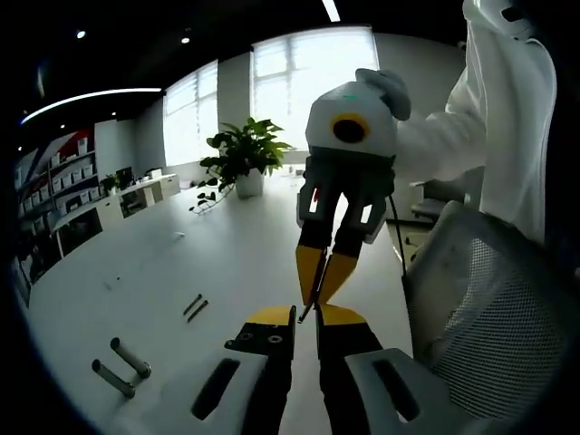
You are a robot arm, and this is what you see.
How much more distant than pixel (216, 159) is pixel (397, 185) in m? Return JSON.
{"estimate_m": 1.41}
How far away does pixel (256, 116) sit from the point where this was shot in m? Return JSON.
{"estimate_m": 2.43}
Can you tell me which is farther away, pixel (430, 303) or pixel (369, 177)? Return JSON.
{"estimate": "pixel (430, 303)"}
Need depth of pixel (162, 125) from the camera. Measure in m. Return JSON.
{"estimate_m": 2.96}
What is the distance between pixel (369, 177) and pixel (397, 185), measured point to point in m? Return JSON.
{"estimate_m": 2.30}
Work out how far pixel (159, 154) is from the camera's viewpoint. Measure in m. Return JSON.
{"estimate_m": 3.24}
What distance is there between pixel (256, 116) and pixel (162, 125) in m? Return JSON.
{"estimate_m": 2.49}
